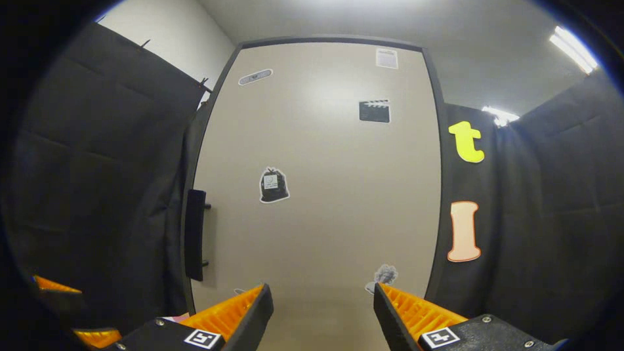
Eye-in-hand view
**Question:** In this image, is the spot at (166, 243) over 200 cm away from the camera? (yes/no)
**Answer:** no

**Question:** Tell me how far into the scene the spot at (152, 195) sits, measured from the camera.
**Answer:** The depth is 82.6 cm.

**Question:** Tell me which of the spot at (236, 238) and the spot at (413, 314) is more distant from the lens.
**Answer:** the spot at (236, 238)

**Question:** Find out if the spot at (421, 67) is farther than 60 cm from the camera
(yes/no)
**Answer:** no

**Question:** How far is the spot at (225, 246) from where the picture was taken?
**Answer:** It's roughly 27.7 cm from the lens.

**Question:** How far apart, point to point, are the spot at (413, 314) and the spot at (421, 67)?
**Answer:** About 39.5 cm.

